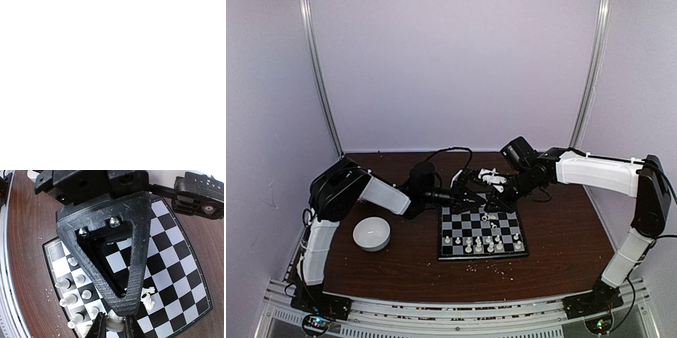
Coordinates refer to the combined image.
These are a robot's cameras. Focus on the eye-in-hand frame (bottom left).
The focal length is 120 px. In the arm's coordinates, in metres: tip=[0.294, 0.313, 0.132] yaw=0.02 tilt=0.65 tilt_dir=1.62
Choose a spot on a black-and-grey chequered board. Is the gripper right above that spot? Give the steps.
Black-and-grey chequered board: at (175, 240)
Going straight down, the gripper lands at: (115, 316)
Offset right in the picture ≈ 0.113 m
Offset up in the picture ≈ 0.102 m
Picture right, in the arm's axes = (cos(yaw), sin(yaw)) = (cos(0.02), sin(0.02)) = (1.000, 0.020)
Picture up, in the arm's axes = (-sin(yaw), cos(yaw)) = (-0.020, 1.000)
Move = offset right · picture right + offset up · picture up = 0.113 · (1.000, 0.020) + 0.102 · (-0.020, 1.000) = (0.111, 0.104) m
Target = tip + move = (0.294, 0.313) + (0.111, 0.104) = (0.405, 0.417) m
Distance to move = √(0.111² + 0.104²) = 0.152 m
Lined up (within 0.02 m)? 0.152 ≥ 0.02, so no
